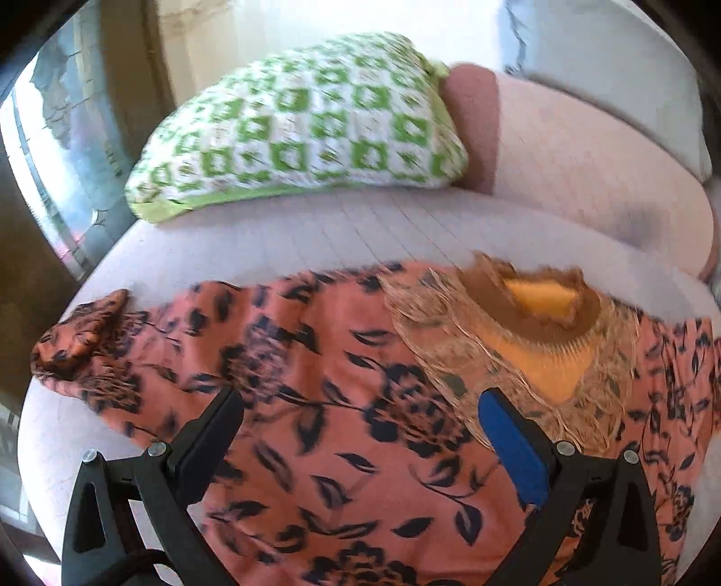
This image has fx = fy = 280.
- Between the pale quilted sofa seat at pixel [316, 235] and the green-and-white checked pillow at pixel [298, 122], how far is it? A rough figure will do. Tell me briefly.
- Just about 143 mm.
- Which is closest to the camera between the spot at [274, 295] and the green-and-white checked pillow at pixel [298, 122]? Tell me briefly.
- The spot at [274, 295], I think.
- Camera distance of the pale quilted sofa seat at pixel [316, 235]? A rough figure will do. Tell me briefly.
- About 274 mm.
